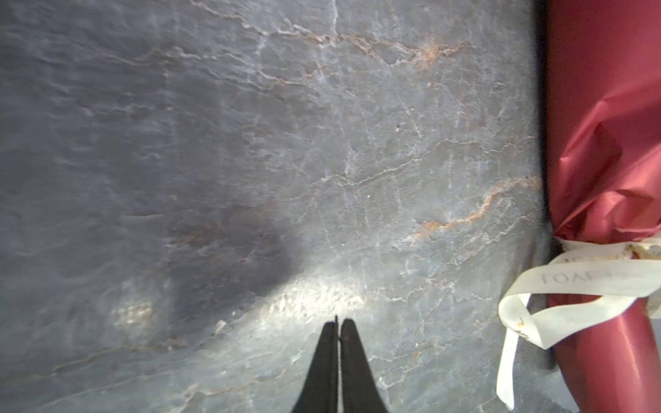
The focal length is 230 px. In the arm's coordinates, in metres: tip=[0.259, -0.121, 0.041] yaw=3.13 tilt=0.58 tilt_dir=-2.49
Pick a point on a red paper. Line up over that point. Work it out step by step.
Red paper: pixel (601, 143)
Going straight down, the gripper lands at: (304, 300)
Offset right in the picture ≈ 0.217 m
Offset up in the picture ≈ 0.083 m
Picture right, in the arm's axes = (cos(yaw), sin(yaw)) = (cos(3.13), sin(3.13)) = (-1.000, 0.012)
Picture up, in the arm's axes = (-sin(yaw), cos(yaw)) = (-0.012, -1.000)
Move = offset right × picture right + offset up × picture up = 0.217 × (-1.000, 0.012) + 0.083 × (-0.012, -1.000) = (-0.218, -0.080) m
Goal = tip + move = (0.259, -0.121) + (-0.218, -0.080) = (0.041, -0.201) m
Length of the move = √((-0.218)² + (-0.080)²) = 0.232 m
Lined up to begin with (within 0.02 m)? 0.232 ≥ 0.02, so no
